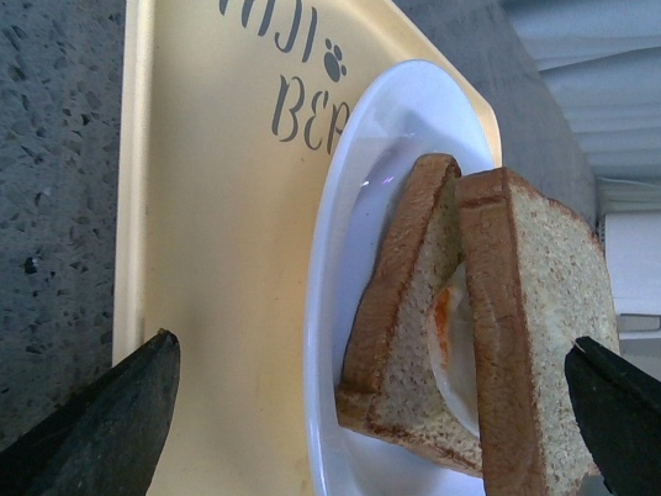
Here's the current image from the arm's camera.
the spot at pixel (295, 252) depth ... 160 mm
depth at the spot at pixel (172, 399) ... 99 mm
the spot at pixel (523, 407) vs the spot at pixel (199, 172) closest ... the spot at pixel (199, 172)
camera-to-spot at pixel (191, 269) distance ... 124 mm
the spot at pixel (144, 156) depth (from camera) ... 102 mm
